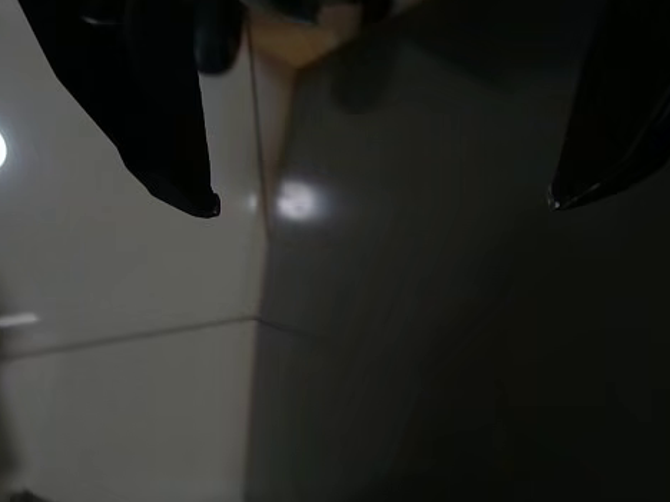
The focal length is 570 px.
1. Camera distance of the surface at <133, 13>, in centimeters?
7.0 cm
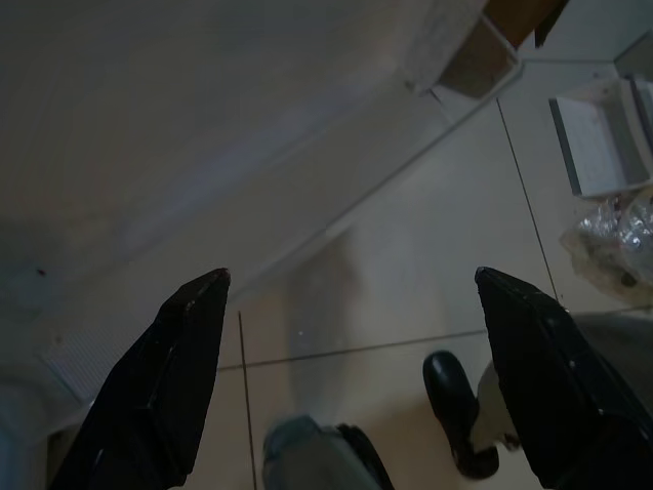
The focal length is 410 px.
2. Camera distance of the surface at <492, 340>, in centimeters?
9.9 cm
